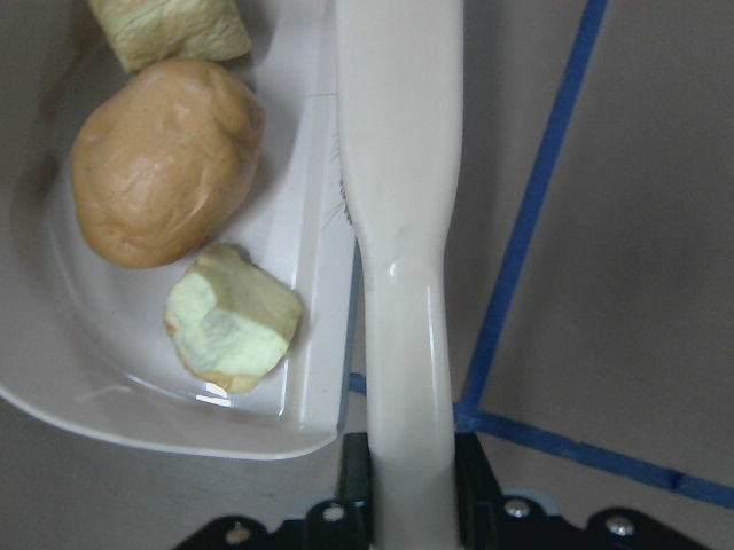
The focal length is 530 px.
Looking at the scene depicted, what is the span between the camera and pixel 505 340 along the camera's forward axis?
26.9cm

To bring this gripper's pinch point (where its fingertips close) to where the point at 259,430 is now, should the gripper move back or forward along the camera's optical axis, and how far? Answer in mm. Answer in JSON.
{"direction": "forward", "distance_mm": 108}

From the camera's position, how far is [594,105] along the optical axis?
0.272 metres

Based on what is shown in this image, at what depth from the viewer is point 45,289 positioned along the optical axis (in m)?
0.270

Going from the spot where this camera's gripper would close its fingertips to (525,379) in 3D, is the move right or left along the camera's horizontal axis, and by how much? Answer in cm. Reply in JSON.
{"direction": "right", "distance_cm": 6.7}

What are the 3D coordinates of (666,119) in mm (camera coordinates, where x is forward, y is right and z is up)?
(272, 152, 79)

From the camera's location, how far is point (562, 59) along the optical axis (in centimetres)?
27.3

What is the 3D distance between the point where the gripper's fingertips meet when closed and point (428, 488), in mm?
26

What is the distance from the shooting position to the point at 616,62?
27.2 centimetres

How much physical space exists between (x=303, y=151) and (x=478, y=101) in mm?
93

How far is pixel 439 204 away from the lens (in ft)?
0.492

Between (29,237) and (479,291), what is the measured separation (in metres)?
0.231

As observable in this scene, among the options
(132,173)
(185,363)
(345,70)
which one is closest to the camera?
(345,70)

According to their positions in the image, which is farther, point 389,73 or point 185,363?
point 185,363

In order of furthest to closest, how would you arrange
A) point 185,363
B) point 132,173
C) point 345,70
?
point 185,363 > point 132,173 > point 345,70

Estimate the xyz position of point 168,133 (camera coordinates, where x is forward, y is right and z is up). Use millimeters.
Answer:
(216, -81, 57)

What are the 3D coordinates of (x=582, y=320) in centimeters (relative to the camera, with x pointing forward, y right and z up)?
(26.9, 10.7, -2.3)

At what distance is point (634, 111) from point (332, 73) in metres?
0.155

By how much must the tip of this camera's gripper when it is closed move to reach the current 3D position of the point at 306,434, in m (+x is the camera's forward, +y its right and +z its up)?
(0.107, -0.043, -0.022)

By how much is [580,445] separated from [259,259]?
0.612 feet

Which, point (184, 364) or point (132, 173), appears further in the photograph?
point (184, 364)

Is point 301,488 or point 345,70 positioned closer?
point 345,70

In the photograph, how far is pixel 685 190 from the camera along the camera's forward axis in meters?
0.271

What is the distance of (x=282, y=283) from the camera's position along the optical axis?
26.9 cm

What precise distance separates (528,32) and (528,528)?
24.7 centimetres

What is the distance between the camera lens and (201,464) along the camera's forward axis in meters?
0.269
